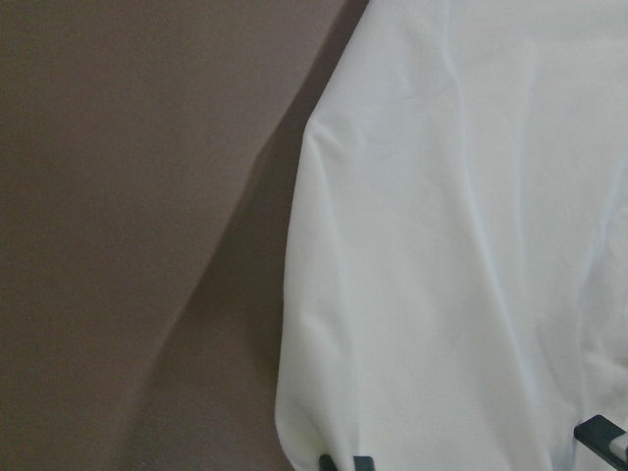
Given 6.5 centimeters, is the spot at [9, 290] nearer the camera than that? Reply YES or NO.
NO

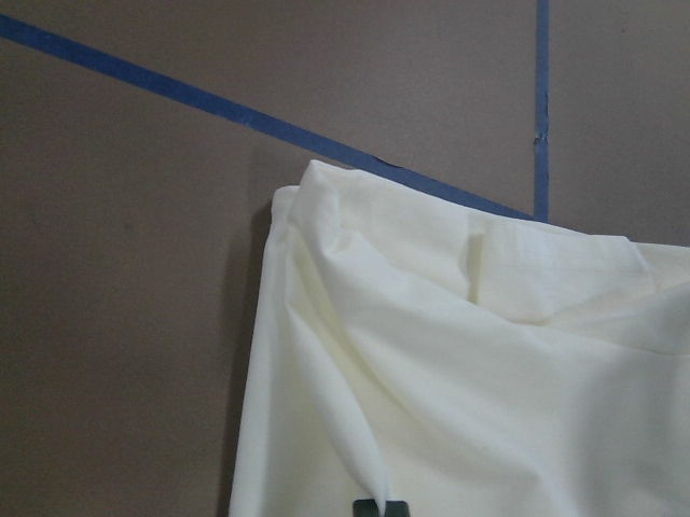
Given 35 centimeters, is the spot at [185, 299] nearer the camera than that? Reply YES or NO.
YES

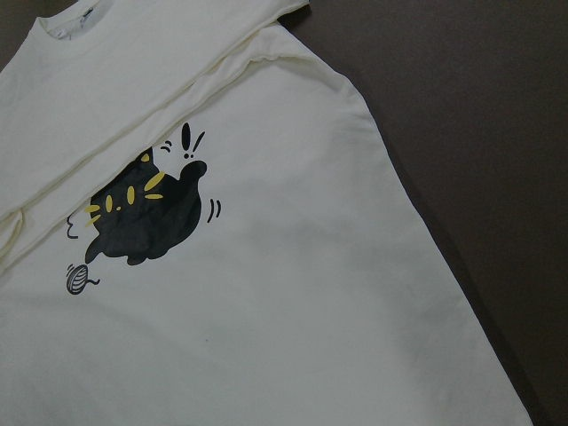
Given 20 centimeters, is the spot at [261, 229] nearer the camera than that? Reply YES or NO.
NO

